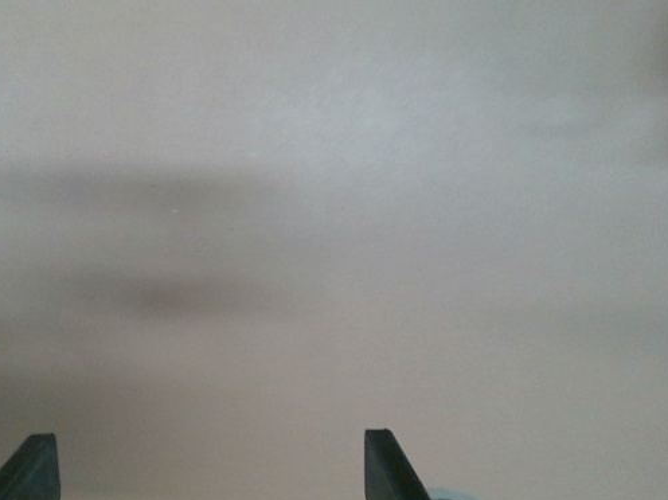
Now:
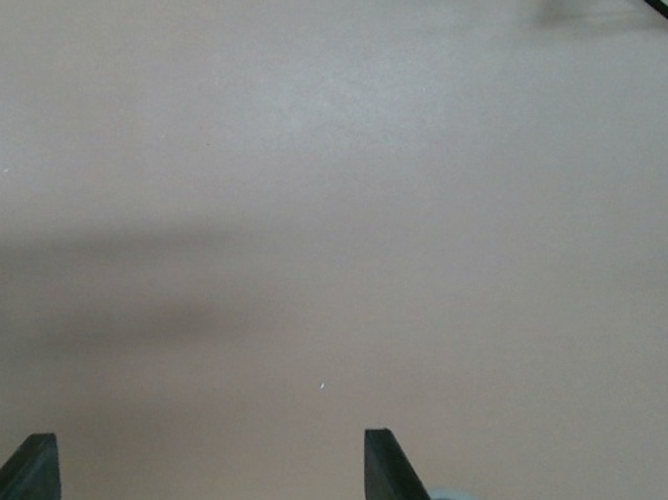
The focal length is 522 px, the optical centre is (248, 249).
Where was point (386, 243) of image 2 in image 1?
[433, 384]
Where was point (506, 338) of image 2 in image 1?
out of view
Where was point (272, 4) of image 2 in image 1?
[335, 66]
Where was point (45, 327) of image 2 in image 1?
out of view
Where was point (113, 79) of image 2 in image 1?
[116, 132]
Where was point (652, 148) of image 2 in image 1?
out of view
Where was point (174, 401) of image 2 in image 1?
out of view
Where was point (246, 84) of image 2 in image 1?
[287, 162]
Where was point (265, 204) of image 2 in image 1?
[288, 316]
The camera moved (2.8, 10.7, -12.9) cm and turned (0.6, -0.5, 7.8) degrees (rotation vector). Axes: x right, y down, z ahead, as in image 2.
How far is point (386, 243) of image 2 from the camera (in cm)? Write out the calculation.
In image 1: (433, 384)
Lens distortion: small
With the camera's turn undone = (433, 384) rotated by (-0.6, 0.5, -7.8) degrees = (456, 363)
Shift in y = 363 − 243 = 120 px
Pixels from centre = 363 − 249 = 114 px
Depth = (focal length × move down − pixels from centre × move ahead) / shift = (522 × 10.7 − 114 × (-12.9)) / 120 = (5585.4 − (-1470.6)) / 120 = 7056 / 120 = 58.8 cm
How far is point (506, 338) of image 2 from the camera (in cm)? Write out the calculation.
In image 1: out of view, so can't triangulate
Estimated depth ≈ 60.0 cm
